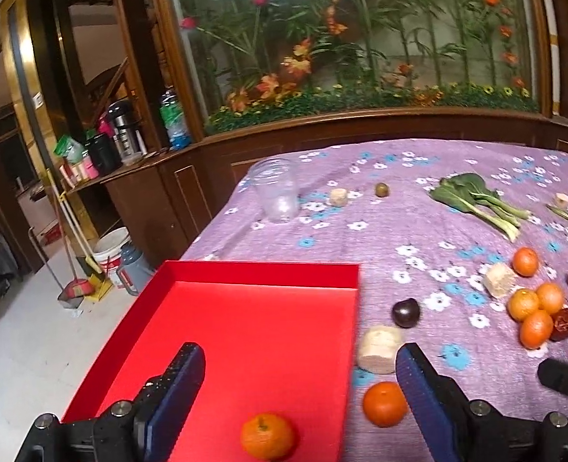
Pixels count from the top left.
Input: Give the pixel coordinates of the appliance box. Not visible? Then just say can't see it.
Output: can't see it
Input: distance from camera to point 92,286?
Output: 1829 millimetres
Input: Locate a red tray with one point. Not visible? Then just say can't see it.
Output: 254,322
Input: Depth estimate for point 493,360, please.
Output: 187 millimetres
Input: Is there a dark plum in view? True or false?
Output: true
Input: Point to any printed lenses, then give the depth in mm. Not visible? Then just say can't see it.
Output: can't see it
